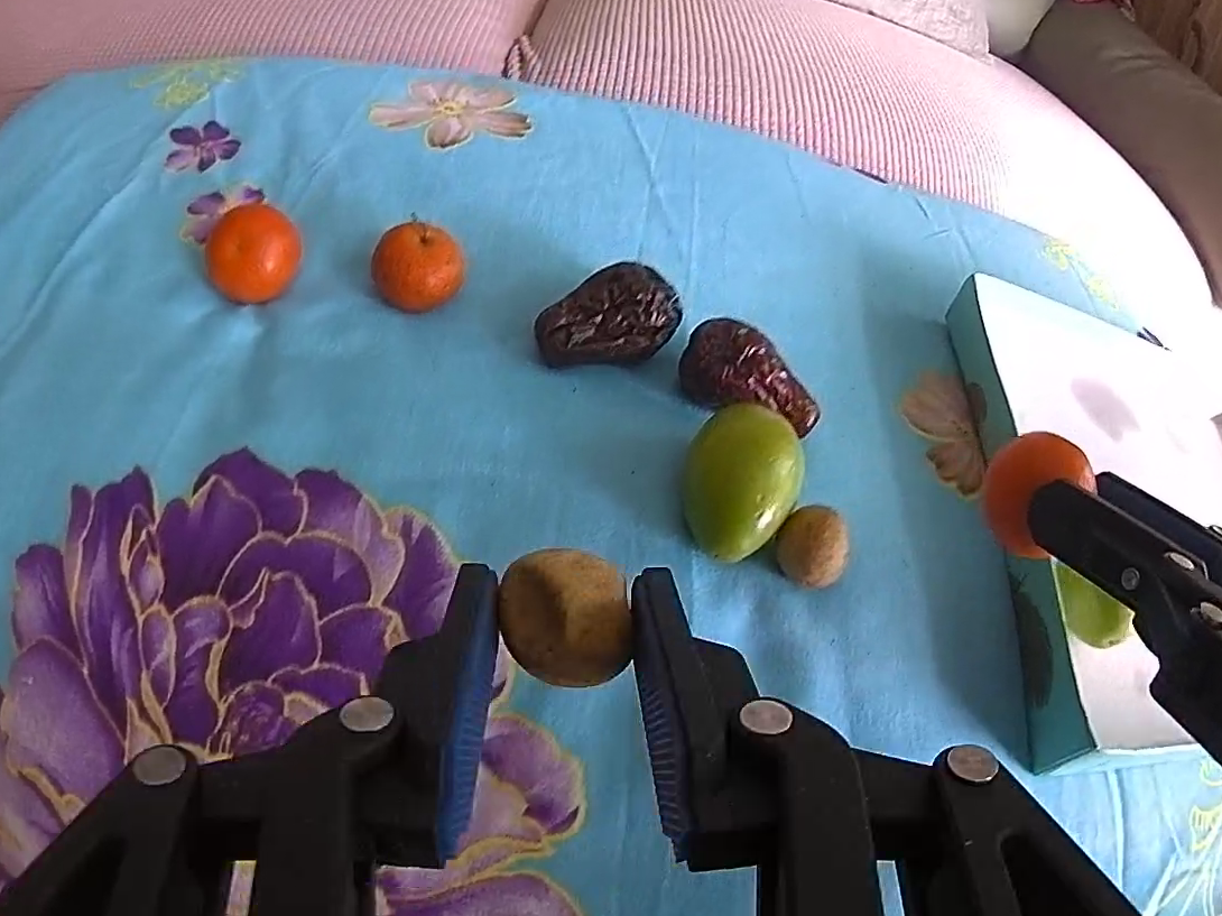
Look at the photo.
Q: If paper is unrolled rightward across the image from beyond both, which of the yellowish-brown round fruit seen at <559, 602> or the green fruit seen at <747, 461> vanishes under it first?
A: The yellowish-brown round fruit.
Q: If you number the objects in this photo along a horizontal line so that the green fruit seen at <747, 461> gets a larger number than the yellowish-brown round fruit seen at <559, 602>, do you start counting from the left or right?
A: Left.
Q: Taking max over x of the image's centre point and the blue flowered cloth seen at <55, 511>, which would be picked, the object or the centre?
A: The centre.
